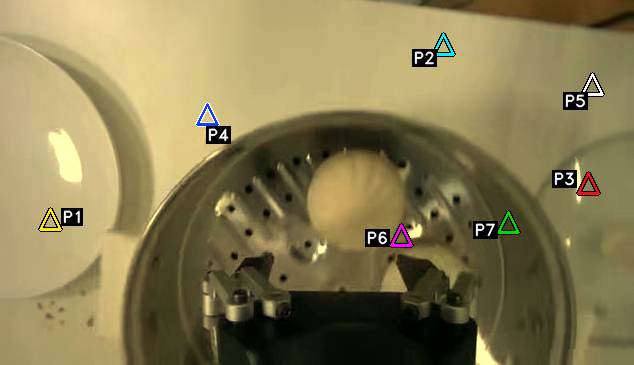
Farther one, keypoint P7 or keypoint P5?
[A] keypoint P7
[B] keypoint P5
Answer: B
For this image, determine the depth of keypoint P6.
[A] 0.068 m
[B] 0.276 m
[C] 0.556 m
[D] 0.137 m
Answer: B
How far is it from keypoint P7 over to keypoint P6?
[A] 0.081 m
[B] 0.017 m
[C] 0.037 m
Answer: A
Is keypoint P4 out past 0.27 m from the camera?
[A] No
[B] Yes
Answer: B
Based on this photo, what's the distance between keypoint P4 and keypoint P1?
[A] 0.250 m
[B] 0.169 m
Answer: A
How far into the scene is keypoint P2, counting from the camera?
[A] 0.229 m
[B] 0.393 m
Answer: B
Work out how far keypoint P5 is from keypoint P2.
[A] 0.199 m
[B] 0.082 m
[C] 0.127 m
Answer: A
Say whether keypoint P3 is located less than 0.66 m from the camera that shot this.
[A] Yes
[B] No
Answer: A
